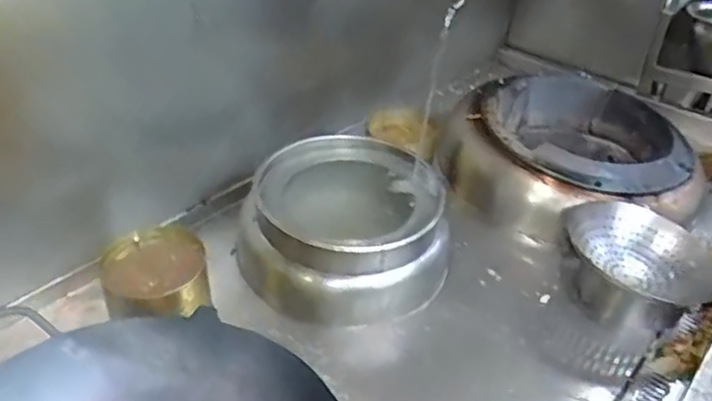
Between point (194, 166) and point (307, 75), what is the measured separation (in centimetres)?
38.2

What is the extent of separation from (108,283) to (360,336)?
0.399 meters

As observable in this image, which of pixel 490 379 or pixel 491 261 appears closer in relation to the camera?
pixel 490 379

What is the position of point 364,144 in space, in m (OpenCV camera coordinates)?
(0.016, -0.107, 1.187)

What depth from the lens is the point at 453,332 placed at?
1.065m

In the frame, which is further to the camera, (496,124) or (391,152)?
(496,124)

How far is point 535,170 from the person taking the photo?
1275 millimetres

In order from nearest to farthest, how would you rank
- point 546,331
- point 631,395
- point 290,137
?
point 631,395 → point 546,331 → point 290,137

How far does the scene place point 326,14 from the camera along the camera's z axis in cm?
135.0

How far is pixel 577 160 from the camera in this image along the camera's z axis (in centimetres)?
124.6

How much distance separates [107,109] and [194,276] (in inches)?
13.44

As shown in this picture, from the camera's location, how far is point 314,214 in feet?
3.635

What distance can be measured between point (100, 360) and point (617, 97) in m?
1.288

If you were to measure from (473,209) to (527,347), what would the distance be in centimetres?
43.2

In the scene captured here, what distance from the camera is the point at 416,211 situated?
1.066 m

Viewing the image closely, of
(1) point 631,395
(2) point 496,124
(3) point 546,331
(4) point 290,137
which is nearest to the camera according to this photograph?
(1) point 631,395

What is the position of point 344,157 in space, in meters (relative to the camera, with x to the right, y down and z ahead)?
(-0.021, -0.081, 1.157)

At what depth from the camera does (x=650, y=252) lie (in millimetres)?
1144

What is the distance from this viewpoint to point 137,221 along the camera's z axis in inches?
47.04

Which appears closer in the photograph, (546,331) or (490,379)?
(490,379)

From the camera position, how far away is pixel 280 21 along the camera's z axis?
53.22 inches

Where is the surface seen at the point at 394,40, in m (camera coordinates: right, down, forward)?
(0.087, -0.362, 1.411)

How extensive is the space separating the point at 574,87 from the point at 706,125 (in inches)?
14.37
